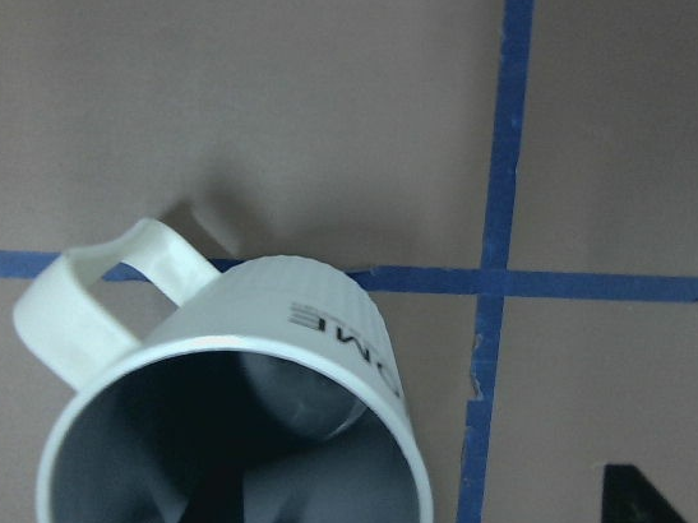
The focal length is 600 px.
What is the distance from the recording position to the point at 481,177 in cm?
21.4

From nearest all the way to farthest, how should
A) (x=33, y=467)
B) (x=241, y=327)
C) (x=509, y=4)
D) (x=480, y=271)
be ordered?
1. (x=241, y=327)
2. (x=509, y=4)
3. (x=480, y=271)
4. (x=33, y=467)

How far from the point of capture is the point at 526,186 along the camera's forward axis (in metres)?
0.215

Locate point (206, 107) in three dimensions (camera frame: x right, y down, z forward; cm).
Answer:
(-4.9, -5.3, 20.9)

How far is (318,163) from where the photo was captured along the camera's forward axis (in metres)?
0.213

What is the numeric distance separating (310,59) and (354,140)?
3.1 cm

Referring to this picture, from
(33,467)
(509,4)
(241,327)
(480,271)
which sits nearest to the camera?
(241,327)

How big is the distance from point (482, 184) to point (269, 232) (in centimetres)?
8.0

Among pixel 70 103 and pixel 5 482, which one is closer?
pixel 70 103

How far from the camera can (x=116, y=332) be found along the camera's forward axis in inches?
6.70

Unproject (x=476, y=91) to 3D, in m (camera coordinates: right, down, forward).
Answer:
(0.045, -0.060, 0.207)

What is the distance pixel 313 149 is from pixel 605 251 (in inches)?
4.54

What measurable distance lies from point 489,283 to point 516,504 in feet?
0.321

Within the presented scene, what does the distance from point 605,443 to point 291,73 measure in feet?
0.623

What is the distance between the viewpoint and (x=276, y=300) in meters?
0.161

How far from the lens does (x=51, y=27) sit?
0.666ft

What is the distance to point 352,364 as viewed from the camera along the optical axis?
0.140 meters

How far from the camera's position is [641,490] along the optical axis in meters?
0.121

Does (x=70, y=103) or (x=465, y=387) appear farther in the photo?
(x=465, y=387)

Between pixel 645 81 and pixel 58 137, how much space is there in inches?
8.11

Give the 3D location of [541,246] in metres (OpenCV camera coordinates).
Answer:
(0.072, -0.005, 0.220)

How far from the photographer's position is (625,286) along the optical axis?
0.732ft

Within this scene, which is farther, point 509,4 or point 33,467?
point 33,467
